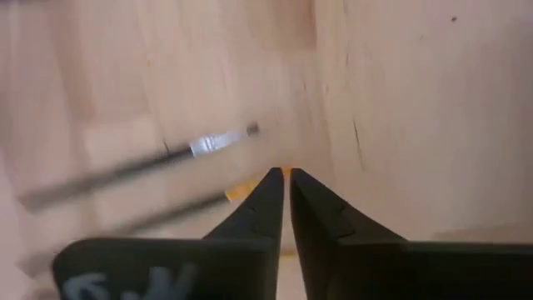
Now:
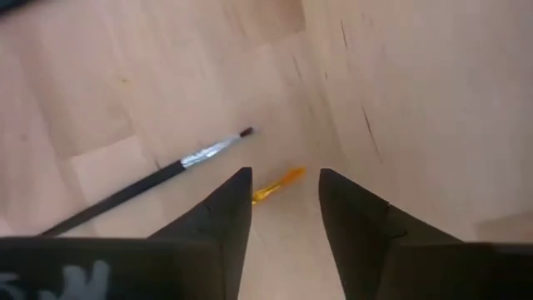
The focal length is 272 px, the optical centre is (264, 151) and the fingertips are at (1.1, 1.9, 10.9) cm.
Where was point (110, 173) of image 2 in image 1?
[120, 147]
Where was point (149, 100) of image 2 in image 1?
[168, 85]
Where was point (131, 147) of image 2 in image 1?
[143, 125]
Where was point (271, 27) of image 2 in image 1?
[286, 40]
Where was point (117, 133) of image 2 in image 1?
[133, 111]
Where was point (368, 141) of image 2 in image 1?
[355, 151]
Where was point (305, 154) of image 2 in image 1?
[300, 155]
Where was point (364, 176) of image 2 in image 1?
[347, 180]
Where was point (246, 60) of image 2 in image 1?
[259, 65]
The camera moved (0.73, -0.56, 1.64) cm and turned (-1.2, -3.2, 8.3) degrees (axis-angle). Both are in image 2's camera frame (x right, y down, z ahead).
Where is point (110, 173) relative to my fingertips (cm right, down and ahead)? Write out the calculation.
Same point in image 1: (120, 147)
Lens distortion: small
With the camera's turn undone = (120, 147) rotated by (1.2, 3.2, -8.3) degrees = (139, 161)
Disparity in x = 139 - 110 = 29 px
Pixels from centre = 139 - 264 = -125 px
Depth = (focal length * move right - pixels from centre * move ahead) / disparity = (272 * 0.73 - (-125) * 1.64) / 29 = (198.56 - (-205)) / 29 = 403.56 / 29 = 13.9 cm
Right of the camera = (x - centre x) * depth / focal length = (110 - 264) * 13.9 / 272 = -7.9 cm
Down from the camera = (y - centre y) * depth / focal length = (173 - 151) * 13.9 / 272 = 1.1 cm
From the fingertips = (right, down, depth) - fingertips = (-7.9, 1.1, 13.9) - (1.1, 1.9, 10.9) = (-9.0, -0.8, 3.0) cm
Between the fingers? no
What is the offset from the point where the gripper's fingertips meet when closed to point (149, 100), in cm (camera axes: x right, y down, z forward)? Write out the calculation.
Same point in image 1: (168, 85)
Lens distortion: small
With the camera's turn undone = (168, 85) rotated by (1.2, 3.2, -8.3) degrees = (176, 94)
Disparity in x = 176 - 149 = 27 px
Pixels from centre = 176 - 264 = -88 px
Depth = (focal length * move right - pixels from centre * move ahead) / disparity = (272 * 0.73 - (-88) * 1.64) / 27 = (198.56 - (-144.32)) / 27 = 342.88 / 27 = 12.7 cm
Right of the camera = (x - centre x) * depth / focal length = (149 - 264) * 12.7 / 272 = -5.4 cm
Down from the camera = (y - centre y) * depth / focal length = (100 - 151) * 12.7 / 272 = -2.4 cm
From the fingertips = (right, down, depth) - fingertips = (-5.4, -2.4, 12.7) - (1.1, 1.9, 10.9) = (-6.5, -4.3, 1.8) cm
Between the fingers? no
